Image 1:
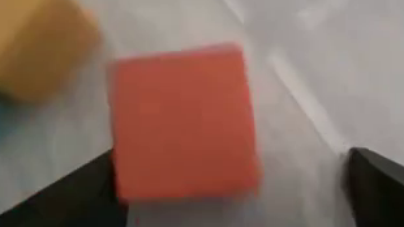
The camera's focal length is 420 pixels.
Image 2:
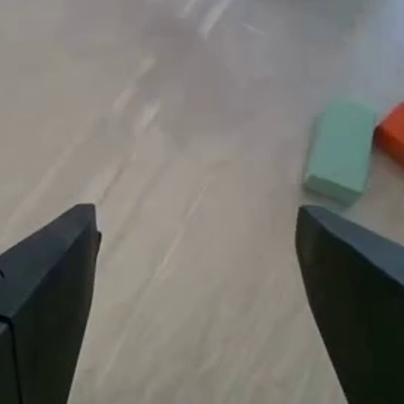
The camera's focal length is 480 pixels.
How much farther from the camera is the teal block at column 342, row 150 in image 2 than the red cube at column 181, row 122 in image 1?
0.174 meters
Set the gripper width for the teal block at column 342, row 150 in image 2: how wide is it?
0.032 meters
